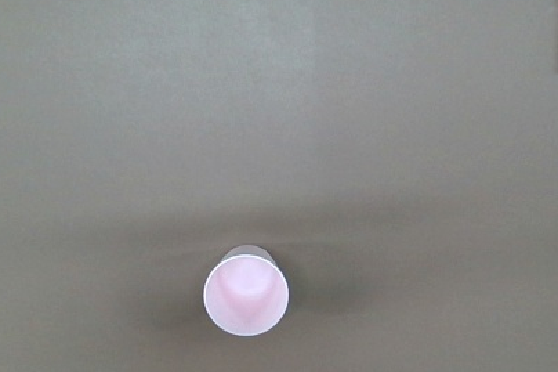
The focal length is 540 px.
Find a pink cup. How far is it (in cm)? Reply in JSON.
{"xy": [246, 286], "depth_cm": 50.3}
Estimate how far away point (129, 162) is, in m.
0.52
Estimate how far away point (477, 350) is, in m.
0.59
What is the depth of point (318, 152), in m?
0.53
